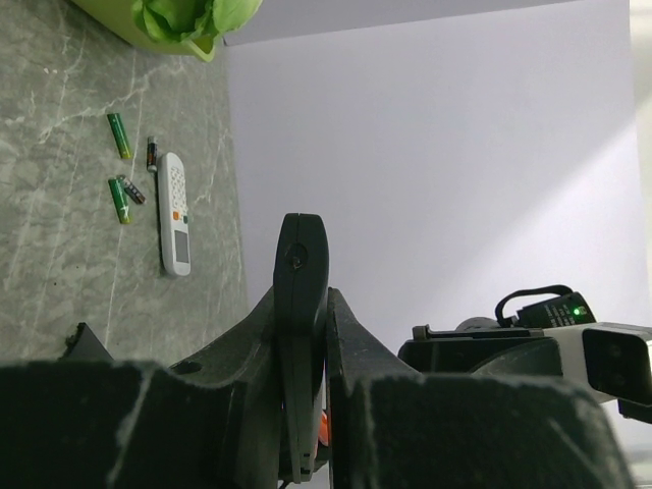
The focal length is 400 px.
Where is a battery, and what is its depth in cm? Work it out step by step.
Pixel: (118, 194)
Endpoints: (114, 178), (126, 223)
Apparent size = √((126 - 114)² + (223 - 178)²) = 47 px
Physical size ≈ 4.3 cm
Depth = focal length · physical size / apparent size = 400 · 4.3 / 47 = 36.6 cm
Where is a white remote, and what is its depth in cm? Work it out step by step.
Pixel: (173, 208)
Endpoints: (169, 153), (177, 275)
Apparent size = √((177 - 169)² + (275 - 153)²) = 122 px
Physical size ≈ 14.1 cm
Depth = focal length · physical size / apparent size = 400 · 14.1 / 122 = 46.2 cm
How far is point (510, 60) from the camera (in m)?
0.850
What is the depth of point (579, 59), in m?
0.842
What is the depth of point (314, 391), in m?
0.113
